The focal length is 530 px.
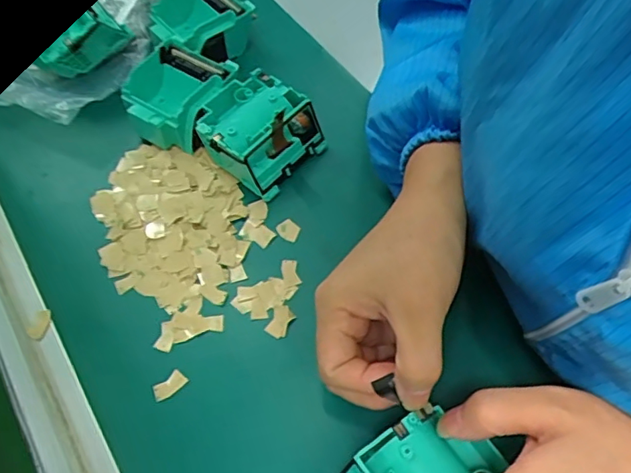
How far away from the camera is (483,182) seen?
0.27m

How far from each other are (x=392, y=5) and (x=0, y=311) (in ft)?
1.16

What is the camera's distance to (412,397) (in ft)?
0.89

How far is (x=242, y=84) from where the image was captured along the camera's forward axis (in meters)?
0.40

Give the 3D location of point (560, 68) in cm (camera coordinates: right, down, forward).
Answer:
(10.2, -7.0, 22.1)

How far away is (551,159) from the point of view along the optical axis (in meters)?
0.23

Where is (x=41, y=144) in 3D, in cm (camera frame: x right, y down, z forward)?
(-21.9, -7.4, 42.4)

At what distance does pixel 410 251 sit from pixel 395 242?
1.2 cm

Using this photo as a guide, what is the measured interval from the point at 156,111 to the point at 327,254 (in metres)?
0.17

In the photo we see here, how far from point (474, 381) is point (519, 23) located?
0.20m

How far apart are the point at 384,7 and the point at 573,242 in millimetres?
268

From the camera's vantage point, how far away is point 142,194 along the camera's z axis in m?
0.39

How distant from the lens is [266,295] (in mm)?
356

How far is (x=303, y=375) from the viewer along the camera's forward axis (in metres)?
0.34

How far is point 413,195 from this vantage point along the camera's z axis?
303 millimetres

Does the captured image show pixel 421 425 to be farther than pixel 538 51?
Yes

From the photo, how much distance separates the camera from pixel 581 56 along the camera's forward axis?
21.2cm

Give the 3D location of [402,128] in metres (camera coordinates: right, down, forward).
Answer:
(0.054, -0.067, 0.326)

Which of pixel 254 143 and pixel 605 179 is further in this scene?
pixel 254 143

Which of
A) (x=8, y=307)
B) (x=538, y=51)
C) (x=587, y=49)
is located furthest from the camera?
(x=8, y=307)

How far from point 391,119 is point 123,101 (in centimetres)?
21.2

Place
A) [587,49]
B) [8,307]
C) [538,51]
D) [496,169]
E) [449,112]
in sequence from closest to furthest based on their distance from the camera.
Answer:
[587,49] < [538,51] < [496,169] < [449,112] < [8,307]
